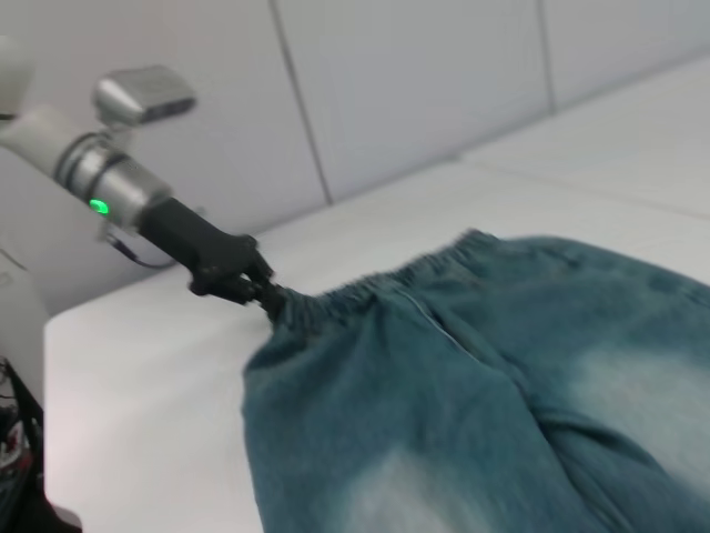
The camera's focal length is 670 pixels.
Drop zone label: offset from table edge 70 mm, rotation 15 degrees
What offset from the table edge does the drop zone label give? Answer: The label gives an offset of 70 mm.
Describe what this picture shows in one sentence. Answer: A robot arm with a black gripper is holding the elastic waist of a pair of blue denim pants lying on a white table.
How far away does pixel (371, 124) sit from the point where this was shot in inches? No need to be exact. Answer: 36
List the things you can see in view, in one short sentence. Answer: There is a robot arm with a gripper, a pair of blue denim pants, a white table and a pale panelled wall.
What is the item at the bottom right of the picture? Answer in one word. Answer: Jeans
